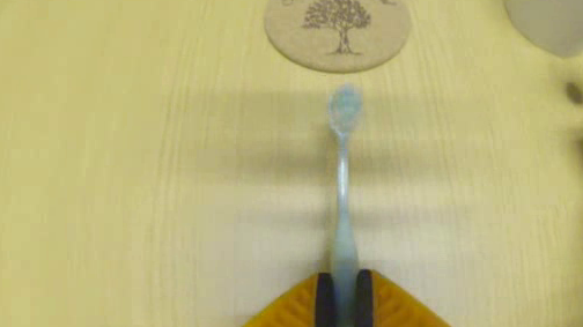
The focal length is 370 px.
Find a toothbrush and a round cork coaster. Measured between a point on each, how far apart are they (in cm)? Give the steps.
Toothbrush: at (347, 96), depth ≈ 19.4 cm
Round cork coaster: at (337, 19), depth ≈ 22.8 cm
Gap in the image plane ≈ 6.1 cm
Depth gap = 22.8 - 19.4 = 3.4 cm
Total distance = sqrt(gap in the image plane^2 + depth gap^2) = sqrt(6.1^2 + 3.4^2) = 7.0 cm
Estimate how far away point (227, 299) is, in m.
0.147
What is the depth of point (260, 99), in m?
0.198
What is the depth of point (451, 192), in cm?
18.1
